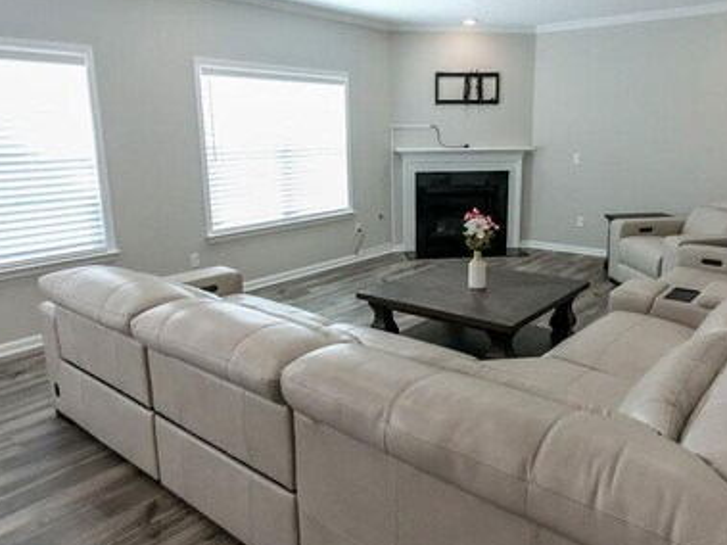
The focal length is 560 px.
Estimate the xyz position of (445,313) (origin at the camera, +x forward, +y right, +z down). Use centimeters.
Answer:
(319, 48, 23)

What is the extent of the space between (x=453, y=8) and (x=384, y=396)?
4863 millimetres

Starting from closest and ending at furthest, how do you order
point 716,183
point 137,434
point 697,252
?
point 137,434 < point 697,252 < point 716,183

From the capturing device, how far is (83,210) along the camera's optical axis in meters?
4.09

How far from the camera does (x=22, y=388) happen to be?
3.35m

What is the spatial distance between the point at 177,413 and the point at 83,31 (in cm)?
306

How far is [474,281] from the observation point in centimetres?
357

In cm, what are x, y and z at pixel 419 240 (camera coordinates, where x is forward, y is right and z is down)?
(650, 67, -38)

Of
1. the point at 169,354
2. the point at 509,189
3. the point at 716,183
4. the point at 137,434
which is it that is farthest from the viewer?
the point at 509,189

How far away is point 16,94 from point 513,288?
341 cm

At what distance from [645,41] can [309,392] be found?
221 inches

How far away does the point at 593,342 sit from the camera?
99.4 inches

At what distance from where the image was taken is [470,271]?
360 cm

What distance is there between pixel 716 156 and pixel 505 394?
524 cm

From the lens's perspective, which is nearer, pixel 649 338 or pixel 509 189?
pixel 649 338

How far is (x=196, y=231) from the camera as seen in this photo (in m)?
4.79

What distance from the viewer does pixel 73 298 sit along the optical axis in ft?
7.93

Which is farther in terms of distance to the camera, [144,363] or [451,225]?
[451,225]

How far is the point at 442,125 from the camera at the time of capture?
6.38m

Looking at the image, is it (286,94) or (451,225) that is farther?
(451,225)

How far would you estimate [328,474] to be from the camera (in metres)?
1.54

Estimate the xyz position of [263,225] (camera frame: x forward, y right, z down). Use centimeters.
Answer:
(527, -92, -45)

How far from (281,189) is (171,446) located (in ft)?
11.7
